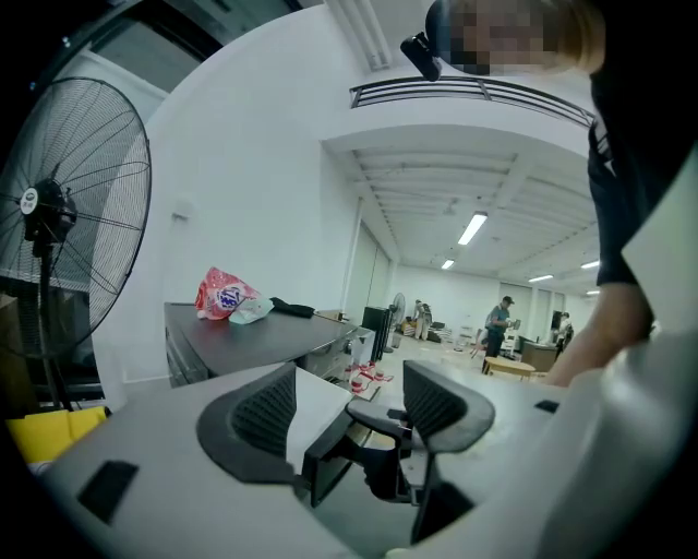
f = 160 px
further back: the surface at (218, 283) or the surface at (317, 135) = surface at (317, 135)
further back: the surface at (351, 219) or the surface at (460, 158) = surface at (351, 219)
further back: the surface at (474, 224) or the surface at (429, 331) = surface at (429, 331)
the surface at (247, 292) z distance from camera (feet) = 1.7
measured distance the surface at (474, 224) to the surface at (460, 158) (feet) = 3.5
